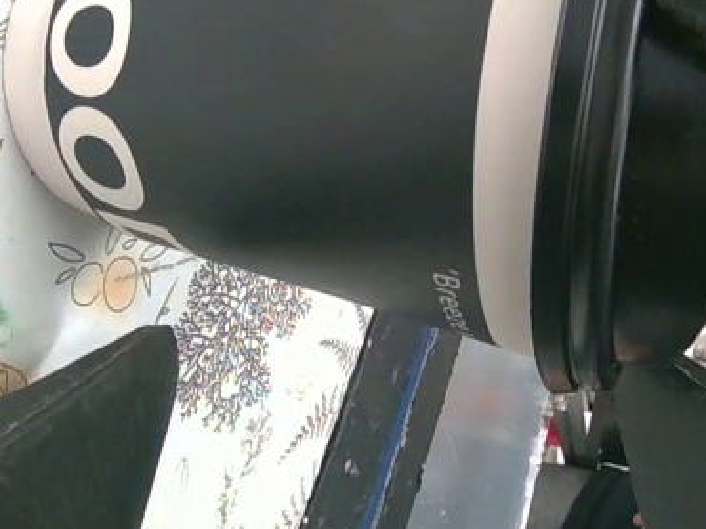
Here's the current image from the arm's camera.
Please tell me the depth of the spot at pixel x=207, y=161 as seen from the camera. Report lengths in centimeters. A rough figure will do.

12

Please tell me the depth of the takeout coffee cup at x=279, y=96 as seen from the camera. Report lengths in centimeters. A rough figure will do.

11

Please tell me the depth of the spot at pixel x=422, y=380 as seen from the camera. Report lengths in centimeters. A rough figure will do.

39

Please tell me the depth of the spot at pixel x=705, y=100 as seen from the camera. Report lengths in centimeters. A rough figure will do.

8

